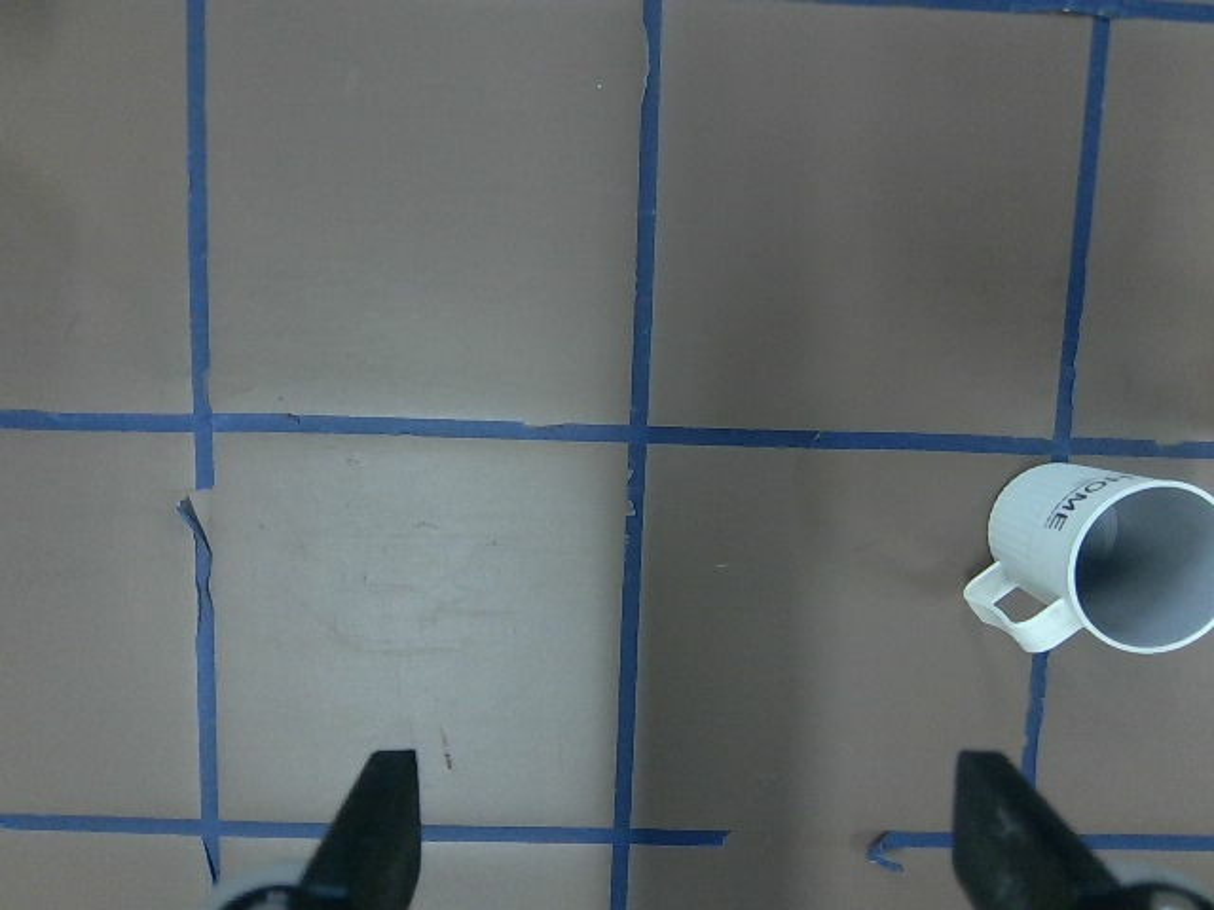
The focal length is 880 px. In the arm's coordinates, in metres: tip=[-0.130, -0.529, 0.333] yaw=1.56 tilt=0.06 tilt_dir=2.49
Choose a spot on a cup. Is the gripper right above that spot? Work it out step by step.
Cup: at (1110, 548)
Going straight down, the gripper lands at: (619, 519)
Gap right in the picture: about 0.278 m
Gap up in the picture: about -0.023 m
Picture right, in the arm's axes = (cos(yaw), sin(yaw)) = (cos(1.56), sin(1.56)) = (0.011, 1.000)
Picture up, in the arm's axes = (-sin(yaw), cos(yaw)) = (-1.000, 0.011)
Move = gap right * picture right + gap up * picture up = 0.278 * (0.011, 1.000) + (-0.023) * (-1.000, 0.011) = (0.026, 0.278) m
Goal = tip + move = (-0.130, -0.529) + (0.026, 0.278) = (-0.104, -0.251) m
Length of the move = sqrt(0.026^2 + 0.278^2) = 0.279 m
Lined up (within 0.02 m)? 0.279 >= 0.02, so no
